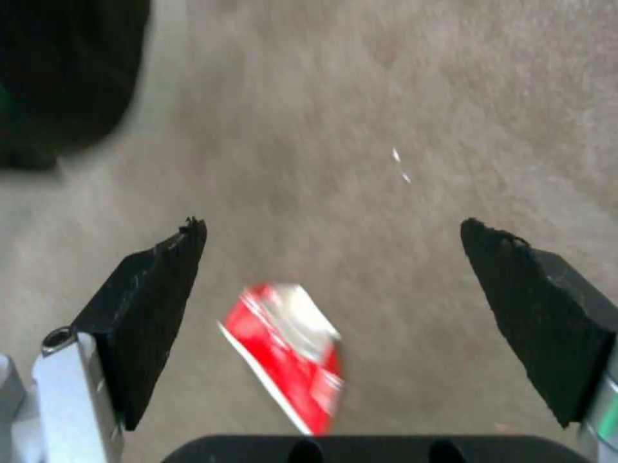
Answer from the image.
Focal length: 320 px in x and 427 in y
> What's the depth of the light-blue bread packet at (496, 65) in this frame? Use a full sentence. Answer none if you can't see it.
none
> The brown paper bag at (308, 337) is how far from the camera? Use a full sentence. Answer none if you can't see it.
none
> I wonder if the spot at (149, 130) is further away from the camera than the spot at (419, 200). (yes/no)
yes
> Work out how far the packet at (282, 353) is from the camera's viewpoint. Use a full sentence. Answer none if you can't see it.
Measured from the camera, the packet at (282, 353) is 40 centimetres away.
